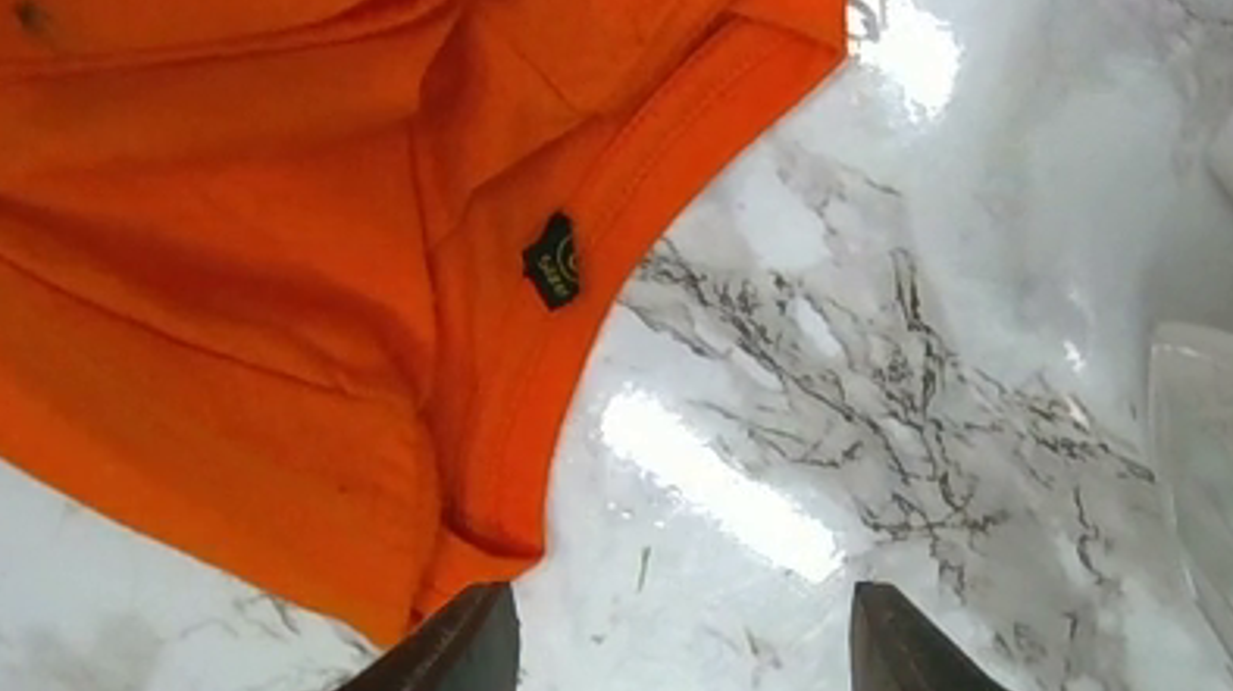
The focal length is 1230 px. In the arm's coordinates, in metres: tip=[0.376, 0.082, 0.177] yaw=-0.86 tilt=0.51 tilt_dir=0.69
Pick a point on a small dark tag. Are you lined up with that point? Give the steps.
Small dark tag: pixel (552, 257)
Going straight down, the gripper lands at: (697, 299)
Error right in the picture ≈ -0.033 m
Error up in the picture ≈ 0.012 m
Picture right, in the arm's axes = (cos(yaw), sin(yaw)) = (cos(-0.86), sin(-0.86)) = (0.652, -0.758)
Picture up, in the arm's axes = (-sin(yaw), cos(yaw)) = (0.758, 0.652)
Move = error right × picture right + error up × picture up = -0.033 × (0.652, -0.758) + 0.012 × (0.758, 0.652) = (-0.012, 0.033) m
Target = tip + move = (0.376, 0.082) + (-0.012, 0.033) = (0.364, 0.115) m
Distance to move = √((-0.012)² + 0.033²) = 0.035 m
Lined up (within 0.02 m)? 0.035 ≥ 0.02, so no
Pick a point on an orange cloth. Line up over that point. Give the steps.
Orange cloth: pixel (226, 51)
Going straight down, the gripper lands at: (697, 299)
Error right in the picture ≈ -0.100 m
Error up in the picture ≈ 0.060 m
Picture right, in the arm's axes = (cos(yaw), sin(yaw)) = (cos(-0.86), sin(-0.86)) = (0.652, -0.758)
Picture up, in the arm's axes = (-sin(yaw), cos(yaw)) = (0.758, 0.652)
Move = error right × picture right + error up × picture up = -0.100 × (0.652, -0.758) + 0.060 × (0.758, 0.652) = (-0.020, 0.115) m
Target = tip + move = (0.376, 0.082) + (-0.020, 0.115) = (0.356, 0.197) m
Distance to move = √((-0.020)² + 0.115²) = 0.117 m
Lined up to begin with (within 0.02 m)? 0.117 ≥ 0.02, so no
